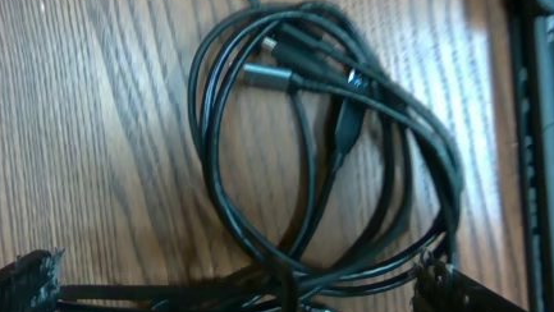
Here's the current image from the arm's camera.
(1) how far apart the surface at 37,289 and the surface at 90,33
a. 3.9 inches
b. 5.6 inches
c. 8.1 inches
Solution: b
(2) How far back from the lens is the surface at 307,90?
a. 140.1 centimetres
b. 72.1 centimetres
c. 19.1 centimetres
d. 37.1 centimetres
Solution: c
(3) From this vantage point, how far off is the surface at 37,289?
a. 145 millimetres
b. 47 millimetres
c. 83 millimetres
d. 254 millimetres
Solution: c
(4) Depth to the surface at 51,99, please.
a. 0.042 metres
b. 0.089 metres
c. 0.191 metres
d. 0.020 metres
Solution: c
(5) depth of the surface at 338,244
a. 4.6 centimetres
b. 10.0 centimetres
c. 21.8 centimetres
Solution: c
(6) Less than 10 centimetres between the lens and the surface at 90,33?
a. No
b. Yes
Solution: a
